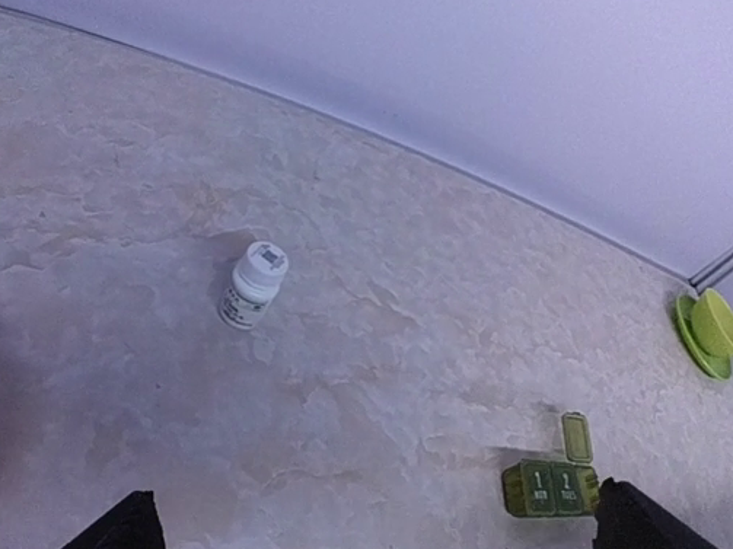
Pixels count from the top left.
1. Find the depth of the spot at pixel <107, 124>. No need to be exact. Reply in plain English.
It's 14 inches away.
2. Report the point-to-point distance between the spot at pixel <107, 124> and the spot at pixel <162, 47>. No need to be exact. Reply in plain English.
Approximately 6 inches.
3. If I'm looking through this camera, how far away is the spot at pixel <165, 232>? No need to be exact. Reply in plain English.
Somewhere near 13 inches.
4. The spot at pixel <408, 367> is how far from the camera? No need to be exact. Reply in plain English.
That's 14 inches.
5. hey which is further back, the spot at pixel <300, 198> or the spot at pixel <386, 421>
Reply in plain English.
It's the spot at pixel <300, 198>.
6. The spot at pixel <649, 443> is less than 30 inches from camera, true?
Yes.
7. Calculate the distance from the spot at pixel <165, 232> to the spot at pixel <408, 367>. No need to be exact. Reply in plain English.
About 7 inches.
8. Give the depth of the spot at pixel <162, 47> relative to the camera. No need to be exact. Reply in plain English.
18 inches.
